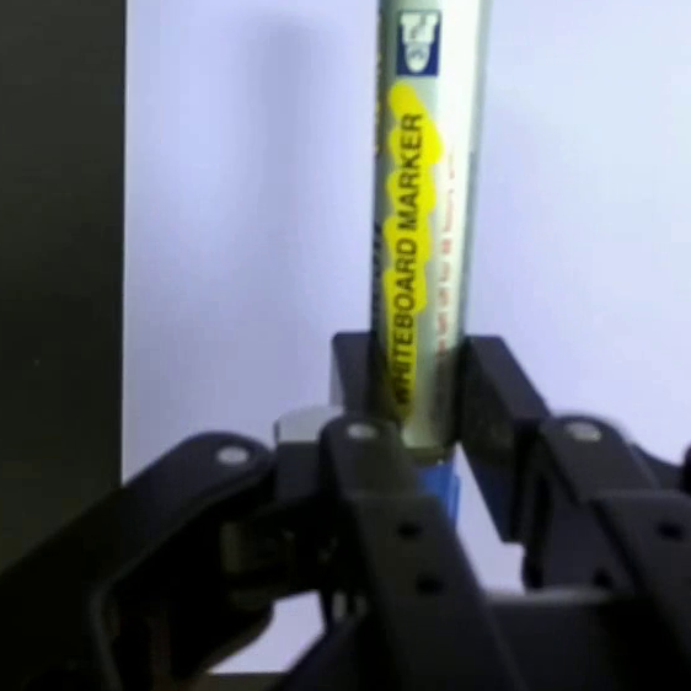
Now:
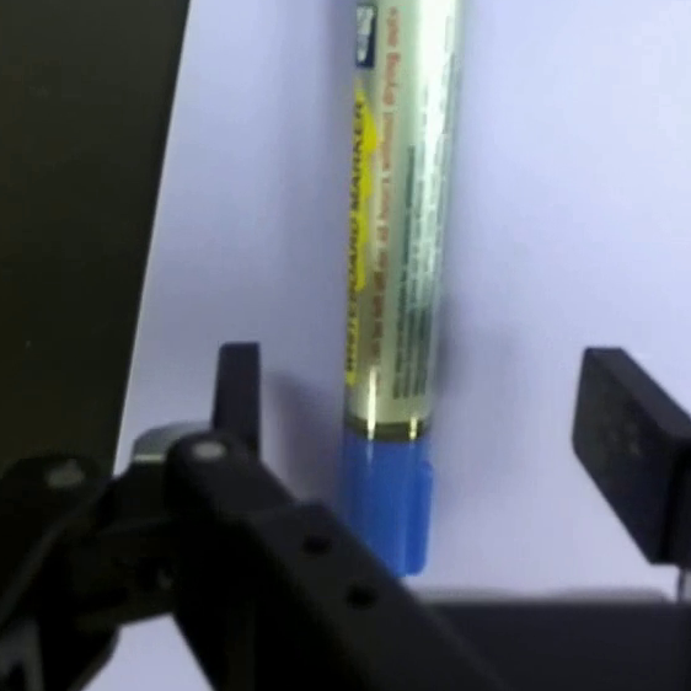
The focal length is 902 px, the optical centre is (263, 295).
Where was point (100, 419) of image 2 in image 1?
[104, 418]
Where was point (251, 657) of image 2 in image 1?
on the gripper
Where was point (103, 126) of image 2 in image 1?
[72, 178]
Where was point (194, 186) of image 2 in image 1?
[153, 215]
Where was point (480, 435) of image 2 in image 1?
hidden
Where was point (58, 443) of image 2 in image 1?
[72, 443]
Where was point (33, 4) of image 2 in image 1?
[2, 90]
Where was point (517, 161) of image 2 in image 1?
hidden
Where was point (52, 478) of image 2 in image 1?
on the gripper
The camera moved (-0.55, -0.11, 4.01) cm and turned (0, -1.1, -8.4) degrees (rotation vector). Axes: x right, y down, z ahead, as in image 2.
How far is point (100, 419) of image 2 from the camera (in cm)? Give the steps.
Match in image 1: (104, 418)
Lens distortion: small
Corrected for the turn = (104, 418) rotated by (0, 1.1, 8.4) degrees = (106, 394)
Parallax in y = 394 - 419 = -25 px
Pixels from centre = 394 - 295 = 99 px
Depth = (focal length × move down - pixels from centre × move ahead) / parallax = (902 × (-0.11) - 99 × 4.01) / (-25) = (-99.22 - 396.99) / (-25) = -496.21 / (-25) = 19.8 cm
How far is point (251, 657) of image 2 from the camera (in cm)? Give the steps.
Match in image 1: it moves with the camera, so can't triangulate
Estimated depth ≈ 10.3 cm
